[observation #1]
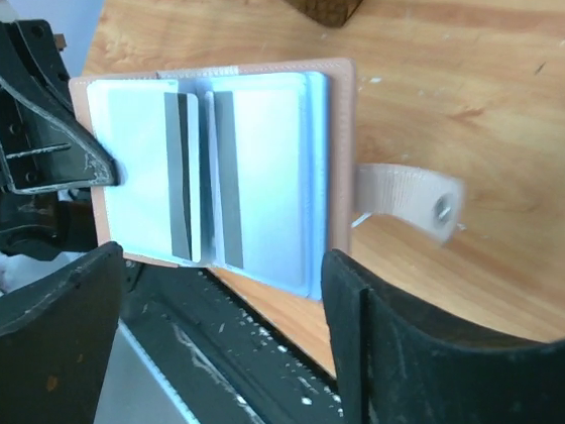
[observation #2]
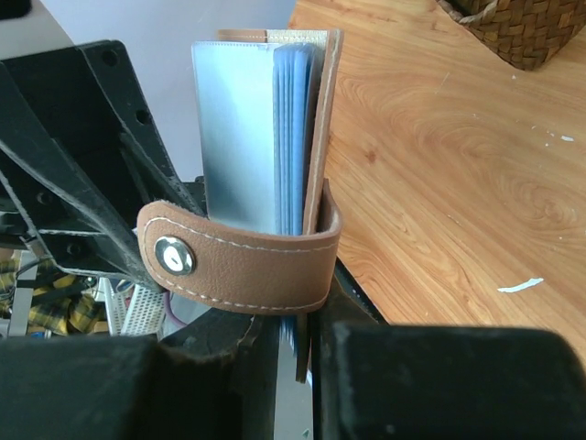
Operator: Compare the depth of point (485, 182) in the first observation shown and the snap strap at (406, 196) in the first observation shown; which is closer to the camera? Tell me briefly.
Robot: Should be the snap strap at (406, 196) in the first observation shown.
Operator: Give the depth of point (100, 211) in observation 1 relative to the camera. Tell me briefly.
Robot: 0.240 meters or so.
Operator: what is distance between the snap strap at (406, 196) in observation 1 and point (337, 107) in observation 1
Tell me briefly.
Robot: Somewhere around 0.055 meters.
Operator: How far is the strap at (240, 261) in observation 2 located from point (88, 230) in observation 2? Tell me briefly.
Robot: Estimated: 0.132 meters.
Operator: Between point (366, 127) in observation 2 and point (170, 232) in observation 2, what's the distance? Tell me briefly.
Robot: Close to 0.386 meters.
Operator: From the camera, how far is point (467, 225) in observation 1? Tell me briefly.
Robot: 0.282 meters or so.
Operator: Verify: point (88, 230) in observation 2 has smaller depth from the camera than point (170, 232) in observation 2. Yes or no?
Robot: no
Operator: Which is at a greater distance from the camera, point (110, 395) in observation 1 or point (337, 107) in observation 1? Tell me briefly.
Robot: My answer is point (110, 395) in observation 1.
